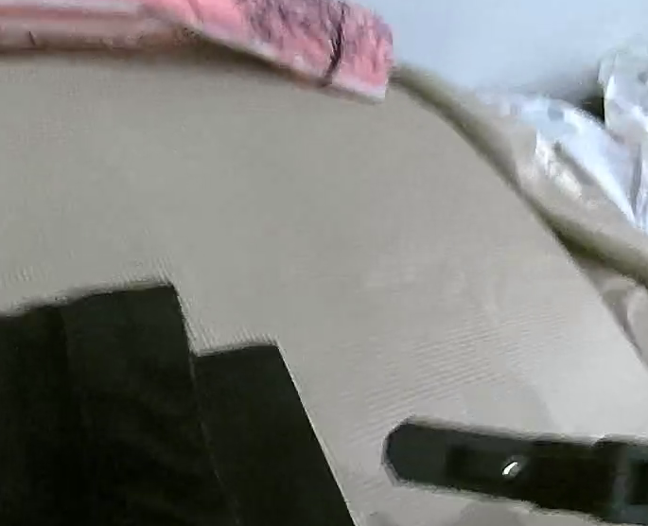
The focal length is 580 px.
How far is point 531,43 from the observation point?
92.4 centimetres

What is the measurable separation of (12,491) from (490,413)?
28.2 centimetres

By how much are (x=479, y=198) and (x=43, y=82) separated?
15.77 inches

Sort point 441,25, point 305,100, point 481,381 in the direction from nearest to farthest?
1. point 481,381
2. point 305,100
3. point 441,25

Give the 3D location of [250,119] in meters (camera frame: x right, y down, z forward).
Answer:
(-0.056, -0.116, 0.454)

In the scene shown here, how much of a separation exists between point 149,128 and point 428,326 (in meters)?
0.230

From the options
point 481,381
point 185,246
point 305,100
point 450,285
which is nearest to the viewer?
point 185,246

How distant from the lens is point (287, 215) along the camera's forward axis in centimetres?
38.7

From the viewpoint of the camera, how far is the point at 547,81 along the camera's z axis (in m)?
1.028

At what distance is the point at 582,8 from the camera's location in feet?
2.922

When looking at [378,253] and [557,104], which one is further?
[557,104]

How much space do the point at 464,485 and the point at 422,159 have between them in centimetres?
44.2

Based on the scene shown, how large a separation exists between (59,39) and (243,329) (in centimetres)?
27.6

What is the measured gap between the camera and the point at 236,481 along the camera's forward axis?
226 mm

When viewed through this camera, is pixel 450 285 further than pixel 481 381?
Yes

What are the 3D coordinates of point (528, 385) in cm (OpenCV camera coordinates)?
(14.7, 8.1, 39.2)

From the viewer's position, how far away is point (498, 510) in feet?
0.973

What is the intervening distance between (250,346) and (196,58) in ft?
1.031

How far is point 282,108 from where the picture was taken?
0.493 metres

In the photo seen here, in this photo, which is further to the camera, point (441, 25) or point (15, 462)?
point (441, 25)

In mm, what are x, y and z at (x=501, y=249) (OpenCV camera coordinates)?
(160, -17, 513)

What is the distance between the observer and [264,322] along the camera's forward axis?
1.014 feet

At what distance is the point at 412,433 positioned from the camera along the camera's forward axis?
16.7 cm
